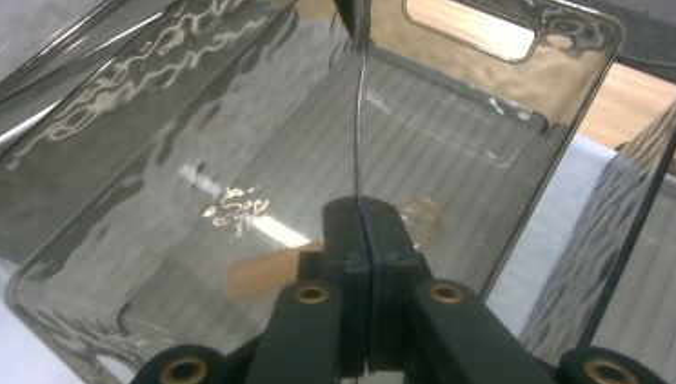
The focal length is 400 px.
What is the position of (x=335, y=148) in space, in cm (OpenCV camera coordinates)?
(-0.2, -2.8, 25.8)

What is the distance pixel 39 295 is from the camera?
0.156 meters

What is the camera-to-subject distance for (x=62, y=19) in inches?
11.97

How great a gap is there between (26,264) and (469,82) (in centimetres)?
27.0

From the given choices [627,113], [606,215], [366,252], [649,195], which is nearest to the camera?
[366,252]

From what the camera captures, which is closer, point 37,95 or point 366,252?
point 366,252

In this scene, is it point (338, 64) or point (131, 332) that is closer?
point (131, 332)

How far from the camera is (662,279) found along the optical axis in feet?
0.710

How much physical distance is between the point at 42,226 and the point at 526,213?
0.791 feet

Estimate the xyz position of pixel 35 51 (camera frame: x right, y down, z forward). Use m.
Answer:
(-0.236, -0.110, 0.299)

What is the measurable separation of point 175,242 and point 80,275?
0.058 meters

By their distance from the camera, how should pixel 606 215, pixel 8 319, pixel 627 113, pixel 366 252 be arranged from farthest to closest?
pixel 627 113 > pixel 8 319 > pixel 606 215 > pixel 366 252

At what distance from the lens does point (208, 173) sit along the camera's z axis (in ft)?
0.733

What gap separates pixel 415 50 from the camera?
28.3 cm

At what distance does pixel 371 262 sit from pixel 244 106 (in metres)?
0.166

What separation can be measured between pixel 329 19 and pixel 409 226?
14.1 cm

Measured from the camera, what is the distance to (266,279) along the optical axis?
0.673 feet

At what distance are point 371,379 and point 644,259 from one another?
163mm

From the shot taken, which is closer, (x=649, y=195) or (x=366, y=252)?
(x=366, y=252)

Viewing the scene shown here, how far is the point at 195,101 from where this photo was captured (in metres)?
0.186

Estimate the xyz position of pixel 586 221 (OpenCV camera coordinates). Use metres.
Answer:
(0.135, 0.016, 0.220)

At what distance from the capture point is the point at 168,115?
0.246 meters

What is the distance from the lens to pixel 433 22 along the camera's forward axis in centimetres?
25.9
